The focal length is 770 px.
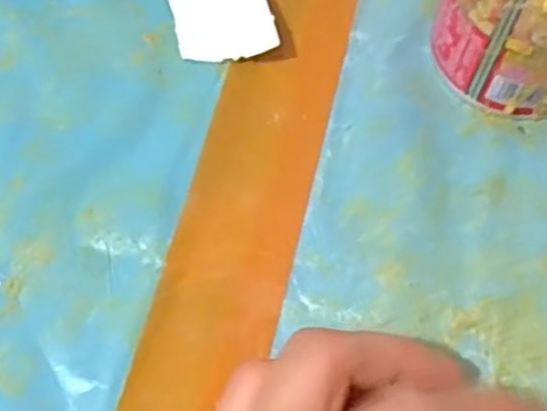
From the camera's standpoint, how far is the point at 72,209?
26.7 cm

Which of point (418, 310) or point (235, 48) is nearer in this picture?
point (418, 310)

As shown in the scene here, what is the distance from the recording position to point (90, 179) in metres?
0.273

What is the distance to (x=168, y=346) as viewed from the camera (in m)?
0.247

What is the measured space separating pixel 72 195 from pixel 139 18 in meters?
0.080

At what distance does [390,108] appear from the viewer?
28.9cm

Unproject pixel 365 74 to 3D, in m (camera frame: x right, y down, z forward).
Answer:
(0.035, -0.050, 0.295)

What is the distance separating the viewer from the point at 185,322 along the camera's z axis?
25.0cm

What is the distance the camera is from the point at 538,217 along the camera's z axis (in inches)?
10.74

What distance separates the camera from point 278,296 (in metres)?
0.258

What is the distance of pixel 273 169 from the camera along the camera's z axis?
278 millimetres

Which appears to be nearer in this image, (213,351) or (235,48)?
(213,351)

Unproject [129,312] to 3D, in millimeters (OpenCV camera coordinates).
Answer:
(-48, 35, 253)

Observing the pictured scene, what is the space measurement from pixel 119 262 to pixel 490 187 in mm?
133

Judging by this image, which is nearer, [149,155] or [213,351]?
[213,351]

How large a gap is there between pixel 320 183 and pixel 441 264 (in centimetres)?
5.0

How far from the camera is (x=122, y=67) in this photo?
293mm

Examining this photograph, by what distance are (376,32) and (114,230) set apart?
0.129 meters

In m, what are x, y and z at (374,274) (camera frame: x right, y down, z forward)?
(0.034, 0.023, 0.261)

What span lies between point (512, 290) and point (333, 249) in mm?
60
